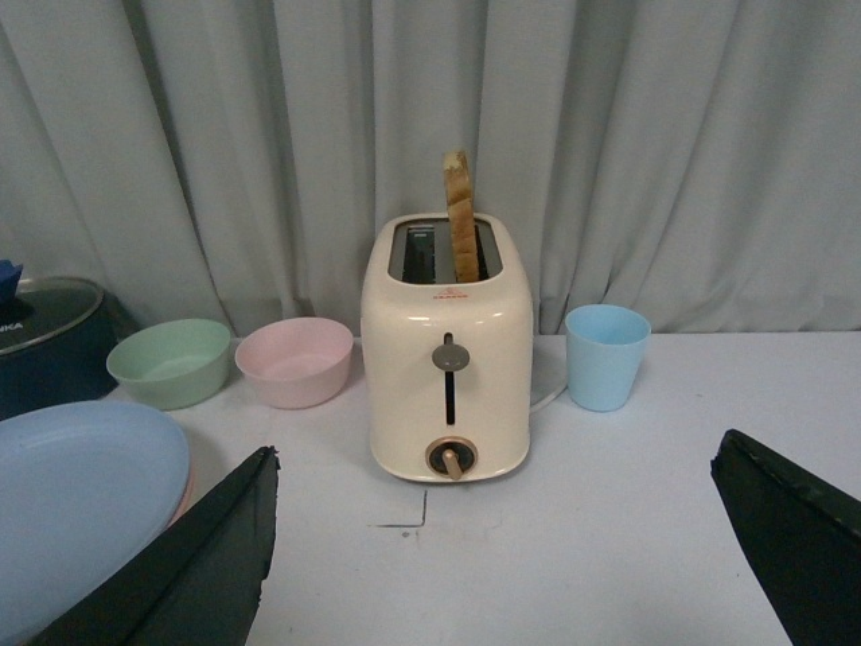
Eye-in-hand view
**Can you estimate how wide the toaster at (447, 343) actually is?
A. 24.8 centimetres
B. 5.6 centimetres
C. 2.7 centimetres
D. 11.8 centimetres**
D. 11.8 centimetres

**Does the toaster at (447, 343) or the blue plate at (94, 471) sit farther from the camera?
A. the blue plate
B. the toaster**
A. the blue plate

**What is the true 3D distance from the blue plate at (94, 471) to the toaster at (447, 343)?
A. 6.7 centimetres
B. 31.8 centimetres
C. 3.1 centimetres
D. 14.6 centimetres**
B. 31.8 centimetres

